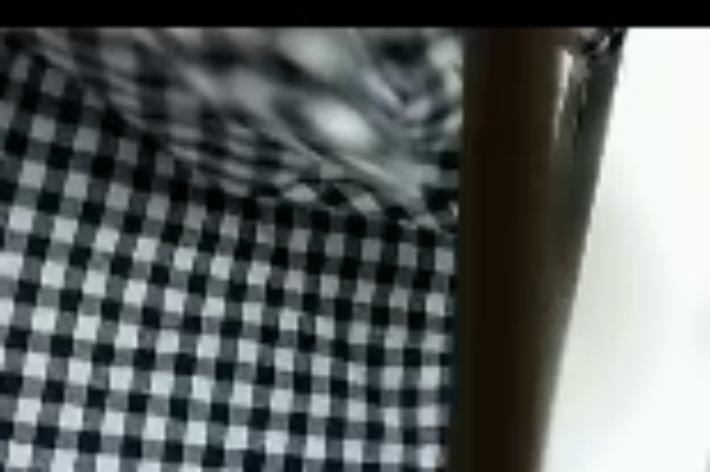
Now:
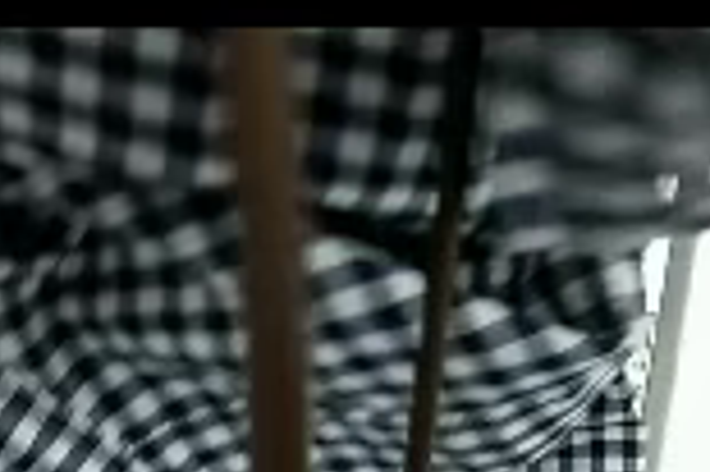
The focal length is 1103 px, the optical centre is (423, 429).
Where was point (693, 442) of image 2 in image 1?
[600, 357]
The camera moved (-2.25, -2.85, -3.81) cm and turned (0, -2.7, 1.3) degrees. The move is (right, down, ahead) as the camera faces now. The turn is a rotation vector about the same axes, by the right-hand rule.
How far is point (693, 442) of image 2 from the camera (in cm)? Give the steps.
Same point in image 1: (600, 357)
Lens distortion: small
Without the rotation = (600, 357) rotated by (0, 2.7, -1.3) degrees = (652, 352)
Parallax in y = 352 - 442 = -90 px
Pixels from centre = 352 - 429 = -77 px
Depth = (focal length × move down - pixels from centre × move ahead) / parallax = (1103 × (-2.85) - (-77) × (-3.81)) / (-90) = (-3143.55 - 293.37) / (-90) = -3436.92 / (-90) = 38.2 cm
